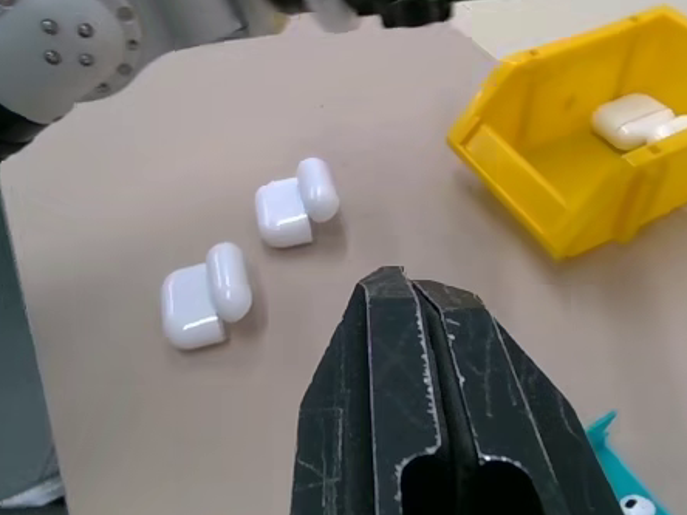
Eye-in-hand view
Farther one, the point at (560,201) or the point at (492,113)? The point at (492,113) is the more distant one.
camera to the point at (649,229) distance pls Looks like 36.4 cm.
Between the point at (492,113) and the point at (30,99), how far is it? ~26.0 cm
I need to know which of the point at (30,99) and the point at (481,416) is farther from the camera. The point at (30,99), it's more distant.
